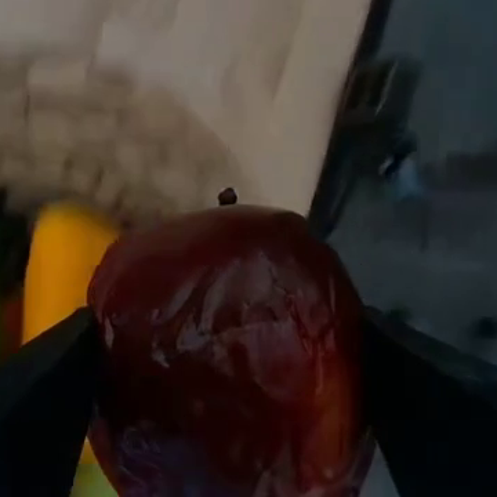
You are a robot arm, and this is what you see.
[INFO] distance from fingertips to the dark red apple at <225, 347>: 2.4 cm.
